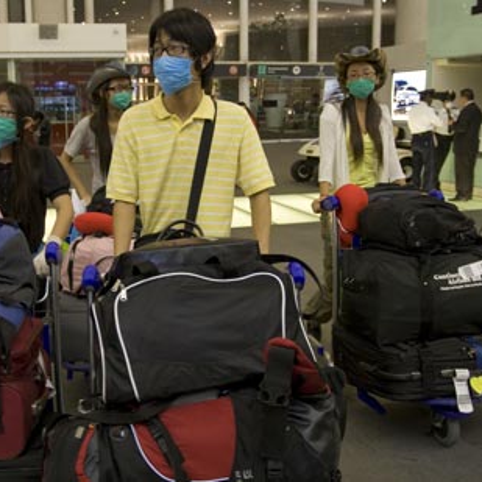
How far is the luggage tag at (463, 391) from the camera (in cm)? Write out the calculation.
Edge pixels: (460, 368), (465, 413)
Real size ≈ 20.4 cm
Size in pixels = √((465 - 460)² + (413 - 368)²) = 45 px
Focal length ≈ 690 px
Distance = focal length · real size / size in pixels = 690 · 20.4 / 45 = 312.8 cm
